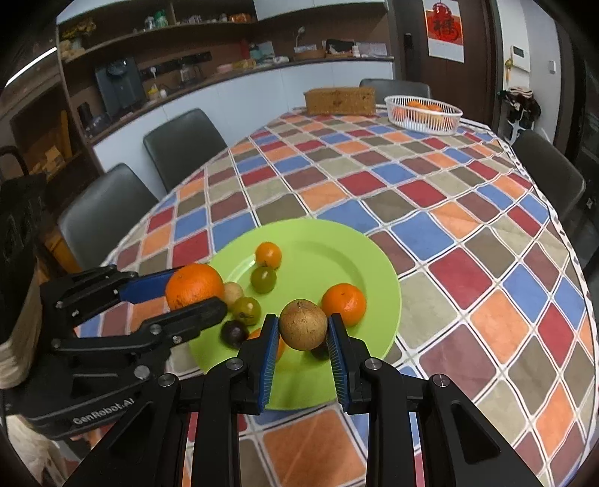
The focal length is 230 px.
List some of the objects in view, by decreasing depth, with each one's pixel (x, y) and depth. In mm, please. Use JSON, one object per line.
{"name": "gray chair", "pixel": [178, 147], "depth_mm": 835}
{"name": "gray chair", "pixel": [383, 88], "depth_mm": 832}
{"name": "brown wicker basket", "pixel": [361, 101], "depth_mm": 642}
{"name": "white plastic basket", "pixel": [445, 121], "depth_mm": 496}
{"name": "green plate", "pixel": [318, 255], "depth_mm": 265}
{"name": "dark purple fruit", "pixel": [321, 353], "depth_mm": 179}

